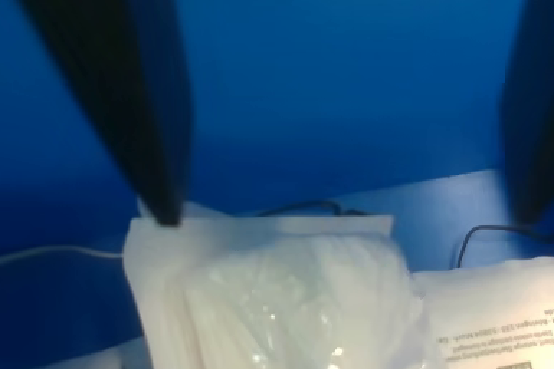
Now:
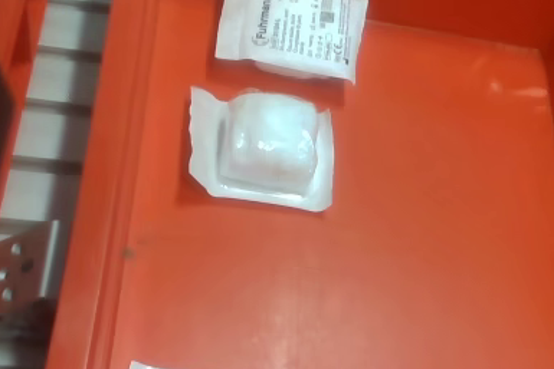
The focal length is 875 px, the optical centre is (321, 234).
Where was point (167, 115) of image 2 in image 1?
out of view
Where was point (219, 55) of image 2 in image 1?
out of view
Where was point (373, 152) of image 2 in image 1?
out of view
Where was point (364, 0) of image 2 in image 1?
out of view
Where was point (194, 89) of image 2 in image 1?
out of view
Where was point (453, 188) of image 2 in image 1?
out of view
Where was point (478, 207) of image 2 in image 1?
out of view
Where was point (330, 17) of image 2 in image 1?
out of view
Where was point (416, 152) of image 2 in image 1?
out of view
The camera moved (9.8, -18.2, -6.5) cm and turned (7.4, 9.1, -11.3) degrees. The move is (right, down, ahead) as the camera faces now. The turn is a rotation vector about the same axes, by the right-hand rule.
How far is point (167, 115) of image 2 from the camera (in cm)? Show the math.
Match in image 1: out of view, so can't triangulate
Estimated depth ~ 49.7 cm
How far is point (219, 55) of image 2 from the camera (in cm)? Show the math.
Match in image 1: out of view, so can't triangulate
Estimated depth ~ 50.7 cm
